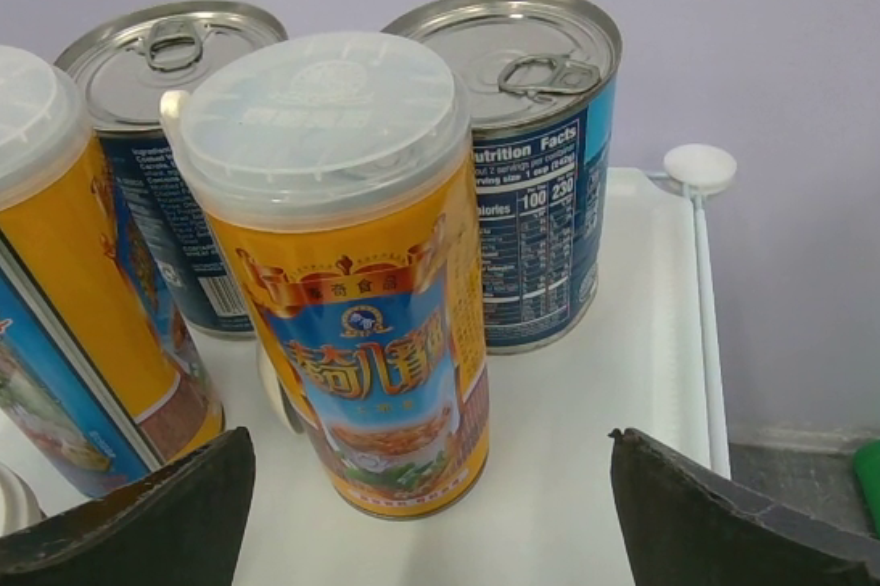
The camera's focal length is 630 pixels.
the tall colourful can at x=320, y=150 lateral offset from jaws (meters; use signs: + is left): 0.021
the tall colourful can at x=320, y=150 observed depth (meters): 0.125
